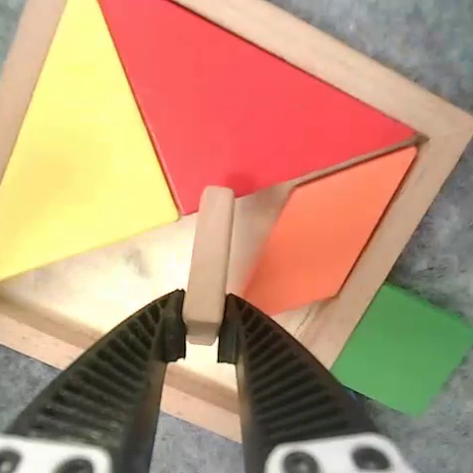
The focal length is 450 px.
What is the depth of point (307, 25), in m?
0.116
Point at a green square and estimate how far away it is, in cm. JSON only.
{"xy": [405, 345], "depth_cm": 13.7}
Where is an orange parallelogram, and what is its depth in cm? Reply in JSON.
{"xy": [331, 232], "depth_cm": 12.9}
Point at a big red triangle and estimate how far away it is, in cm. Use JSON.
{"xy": [242, 99], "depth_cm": 12.0}
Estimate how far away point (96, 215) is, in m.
0.129
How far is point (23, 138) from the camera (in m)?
0.124
